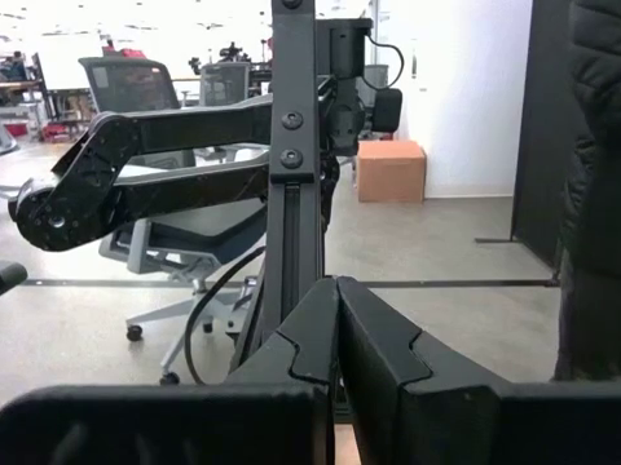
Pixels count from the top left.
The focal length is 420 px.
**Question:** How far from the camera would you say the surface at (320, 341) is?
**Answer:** Depth: 7.1 cm.

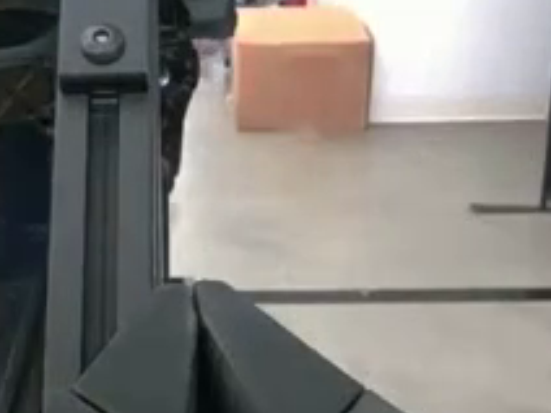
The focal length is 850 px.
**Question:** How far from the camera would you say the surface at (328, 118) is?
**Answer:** Depth: 333.1 cm.

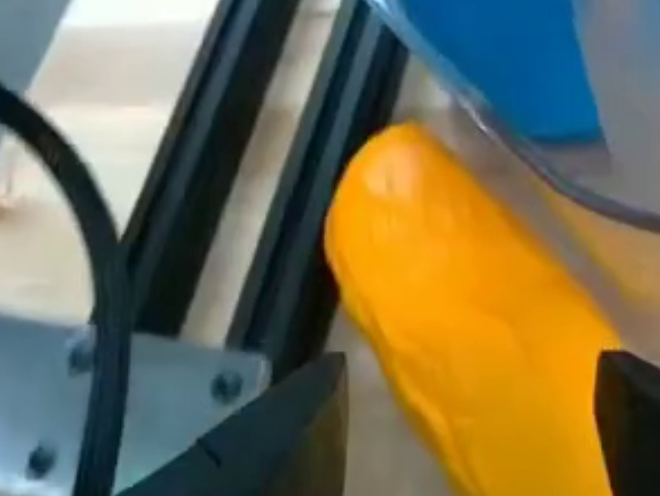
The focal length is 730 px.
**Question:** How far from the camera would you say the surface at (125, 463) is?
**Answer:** Depth: 20.1 cm.

